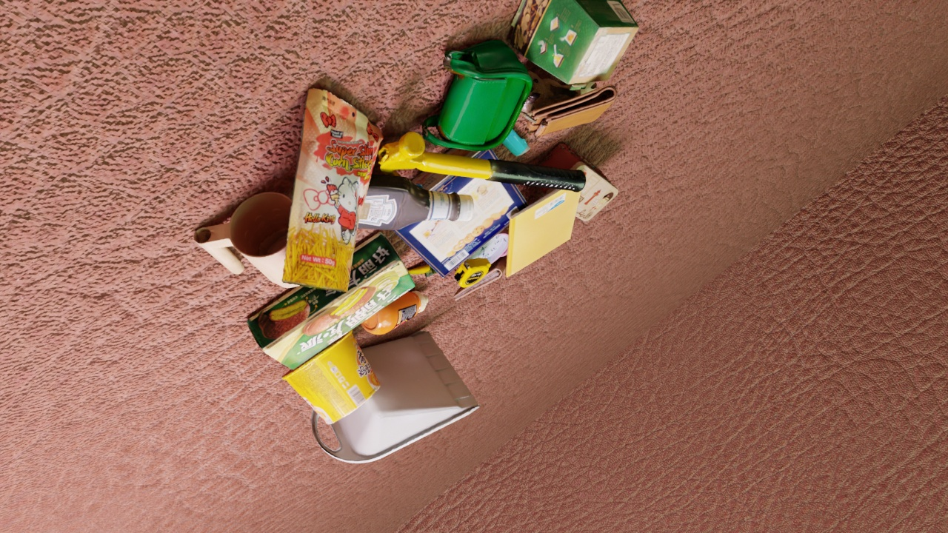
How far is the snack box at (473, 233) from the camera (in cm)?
101.6
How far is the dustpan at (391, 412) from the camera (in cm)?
128.6
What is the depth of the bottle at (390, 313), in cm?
118.8
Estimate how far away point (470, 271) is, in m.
1.11
